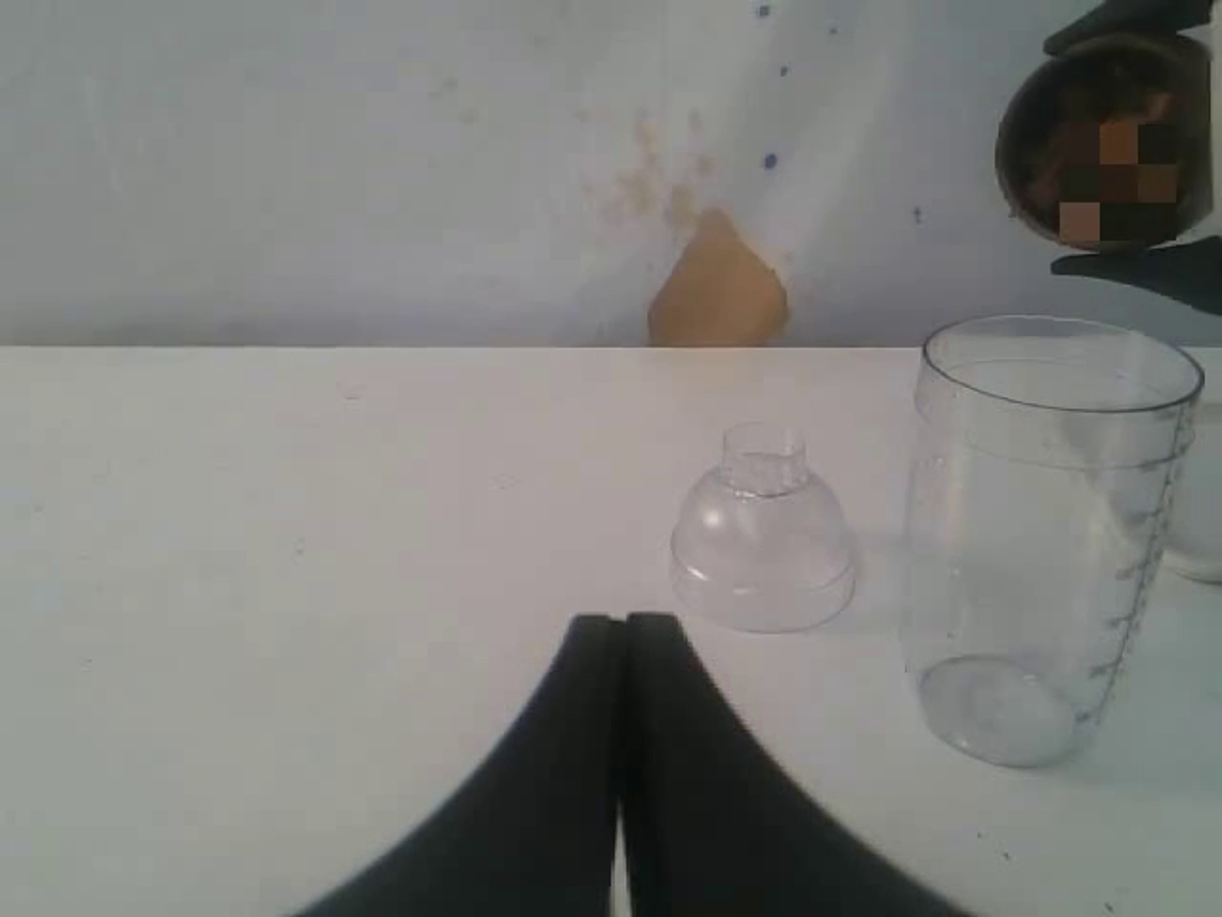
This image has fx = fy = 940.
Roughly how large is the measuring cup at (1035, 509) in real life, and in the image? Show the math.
True size ≈ 13.6 cm
Opposite edges: (989, 762), (1071, 320)
Apparent size = √((1071 - 989)² + (762 - 320)²) = 450 px
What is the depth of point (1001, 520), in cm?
25.5
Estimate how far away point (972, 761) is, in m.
0.293
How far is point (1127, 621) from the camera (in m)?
0.267
